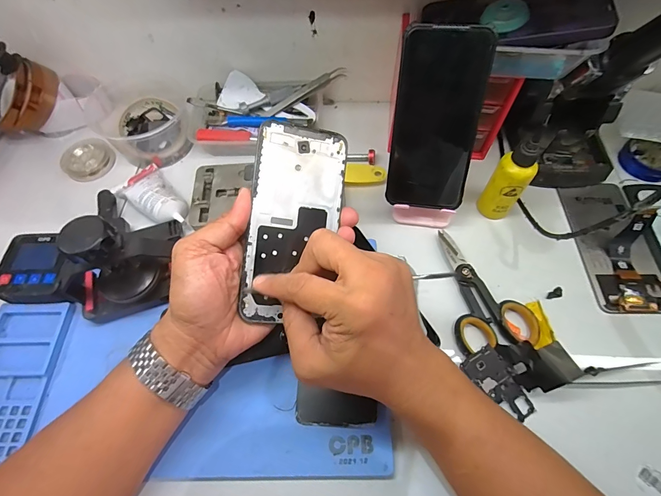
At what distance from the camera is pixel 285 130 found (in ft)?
0.94

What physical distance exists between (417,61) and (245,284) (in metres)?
0.24

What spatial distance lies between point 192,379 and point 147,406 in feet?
0.11

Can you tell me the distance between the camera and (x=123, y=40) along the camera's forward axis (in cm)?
44.0

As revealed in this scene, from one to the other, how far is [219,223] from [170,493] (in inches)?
9.01

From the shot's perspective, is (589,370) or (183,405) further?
(589,370)

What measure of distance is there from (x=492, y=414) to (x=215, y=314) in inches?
7.97

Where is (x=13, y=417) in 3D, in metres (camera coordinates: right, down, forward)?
(-0.279, 0.150, 0.313)

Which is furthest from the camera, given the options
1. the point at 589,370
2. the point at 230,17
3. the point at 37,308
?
the point at 230,17

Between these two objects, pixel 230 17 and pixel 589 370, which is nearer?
pixel 589 370

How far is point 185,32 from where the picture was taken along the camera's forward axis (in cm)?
43.7

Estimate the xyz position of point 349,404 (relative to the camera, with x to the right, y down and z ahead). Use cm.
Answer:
(1.7, 13.5, 30.6)

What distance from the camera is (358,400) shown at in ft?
1.01

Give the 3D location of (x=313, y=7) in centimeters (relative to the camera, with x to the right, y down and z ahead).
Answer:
(-1.9, -27.4, 40.4)

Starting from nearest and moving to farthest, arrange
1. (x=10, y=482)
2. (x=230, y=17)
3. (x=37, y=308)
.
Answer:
(x=10, y=482), (x=37, y=308), (x=230, y=17)

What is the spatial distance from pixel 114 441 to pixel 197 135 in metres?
0.33

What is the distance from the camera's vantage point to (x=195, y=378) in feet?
0.88

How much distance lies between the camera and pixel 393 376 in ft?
0.76

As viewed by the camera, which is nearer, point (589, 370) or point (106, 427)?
point (106, 427)

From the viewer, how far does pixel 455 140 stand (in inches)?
13.26

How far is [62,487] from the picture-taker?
0.766ft

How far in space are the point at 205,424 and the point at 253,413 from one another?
4.2 centimetres

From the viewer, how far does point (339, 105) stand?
1.660ft
